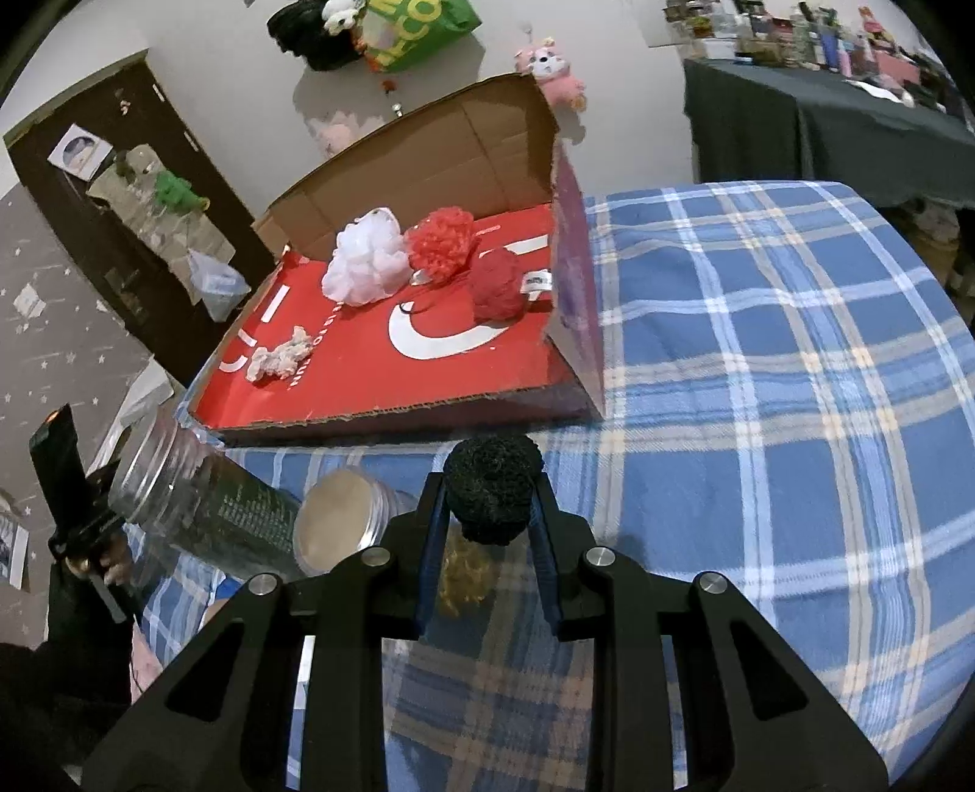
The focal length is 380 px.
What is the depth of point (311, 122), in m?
1.032
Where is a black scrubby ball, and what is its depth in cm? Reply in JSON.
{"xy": [492, 496], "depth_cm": 10.1}
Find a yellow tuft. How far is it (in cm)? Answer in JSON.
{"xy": [463, 576], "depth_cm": 15.0}
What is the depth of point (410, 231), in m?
0.297
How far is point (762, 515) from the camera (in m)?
0.114
